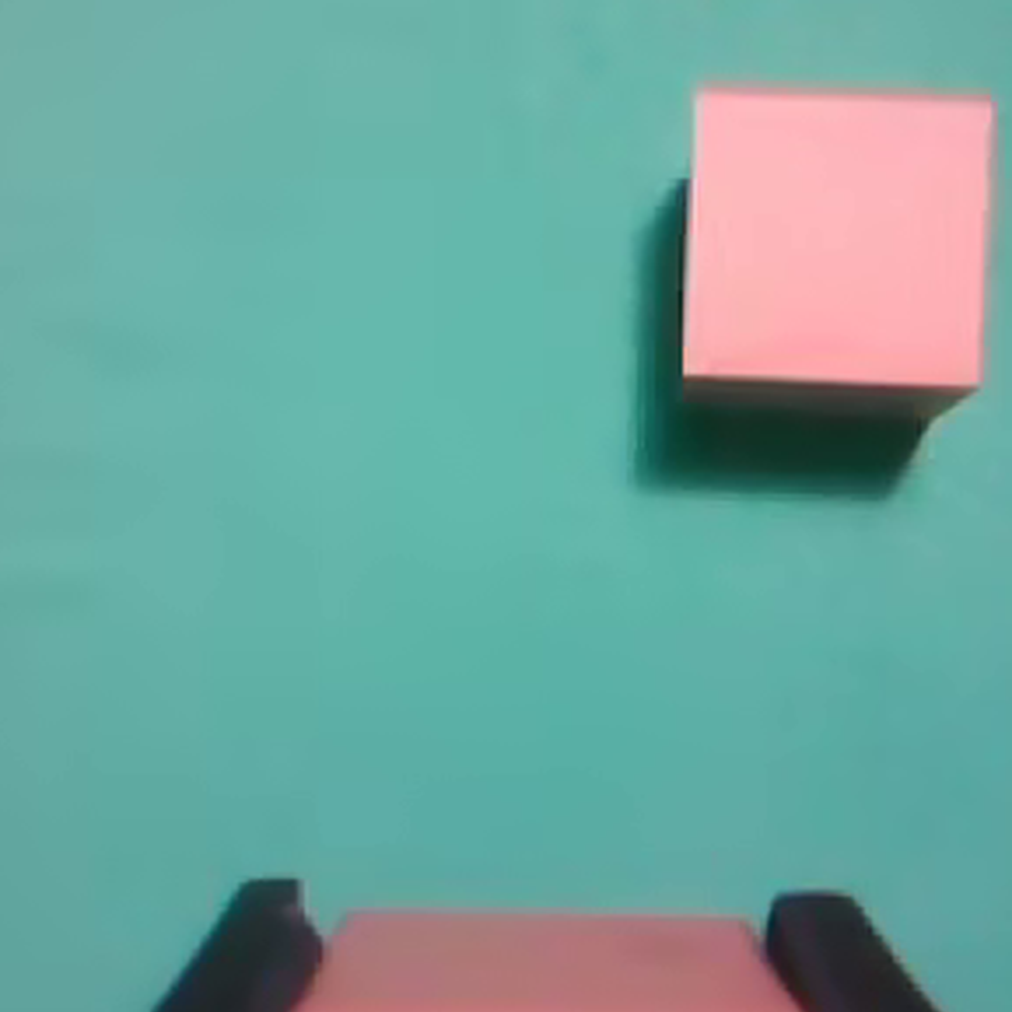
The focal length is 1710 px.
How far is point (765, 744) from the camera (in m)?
0.20
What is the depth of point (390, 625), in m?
0.20
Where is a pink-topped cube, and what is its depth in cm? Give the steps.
Pixel: (835, 271)
Edges: (686, 244), (987, 257)
Span in the image = √((987 − 686)² + (257 − 244)²) = 301 px
Real span ≈ 2.9 cm
Distance = focal length × real span / span in the image = 1710 × 2.9 / 301 = 16.5 cm
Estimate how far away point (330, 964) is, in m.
0.11
